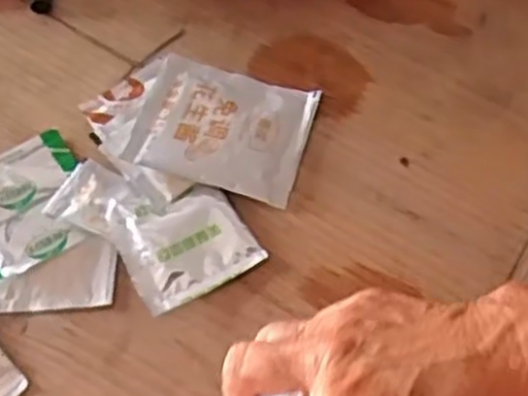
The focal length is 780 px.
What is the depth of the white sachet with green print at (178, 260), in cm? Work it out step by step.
Edges: (124, 266), (236, 211)
Real span ≈ 6.6 cm
Apparent span = √((236 − 124)² + (266 − 211)²) = 125 px
Distance from the camera = focal length × real span / apparent span = 780 × 6.6 / 125 = 41.2 cm
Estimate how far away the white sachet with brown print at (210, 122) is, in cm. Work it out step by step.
Edges: (142, 100), (304, 151)
Real span ≈ 9.7 cm
Apparent span = √((304 − 142)² + (151 − 100)²) = 170 px
Distance from the camera = focal length × real span / apparent span = 780 × 9.7 / 170 = 44.5 cm
